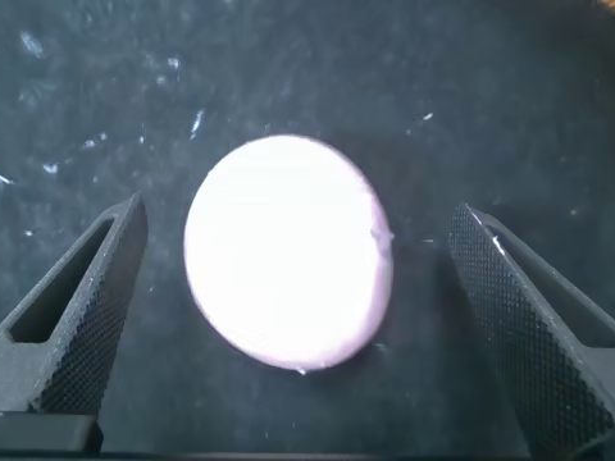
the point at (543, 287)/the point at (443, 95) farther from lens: the point at (443, 95)
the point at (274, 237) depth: 11 centimetres
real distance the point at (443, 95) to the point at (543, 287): 8 centimetres
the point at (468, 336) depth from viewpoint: 16 centimetres
